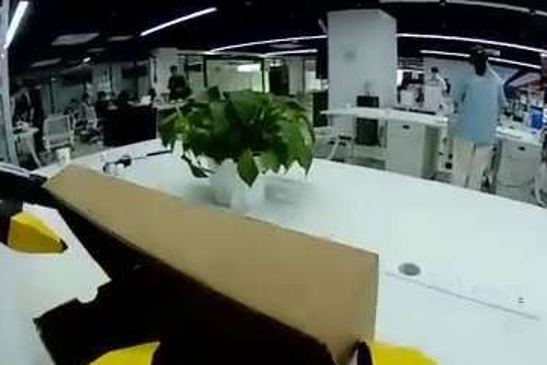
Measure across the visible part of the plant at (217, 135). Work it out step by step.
Physical span ~ 35.0 cm
Edge pixels: (159, 131), (310, 143)
Apparent span = sqrt((310 - 159)**2 + (143 - 131)**2) = 151 px
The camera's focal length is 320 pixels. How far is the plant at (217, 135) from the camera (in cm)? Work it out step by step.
Distance from the camera = focal length * physical span / apparent span = 320 * 35.0 / 151 = 74.2 cm
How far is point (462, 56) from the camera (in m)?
4.962
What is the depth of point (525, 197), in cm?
210.6
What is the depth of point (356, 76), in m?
5.306
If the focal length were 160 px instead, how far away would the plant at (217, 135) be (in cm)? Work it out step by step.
Distance from the camera = focal length * physical span / apparent span = 160 * 35.0 / 151 = 37.1 cm
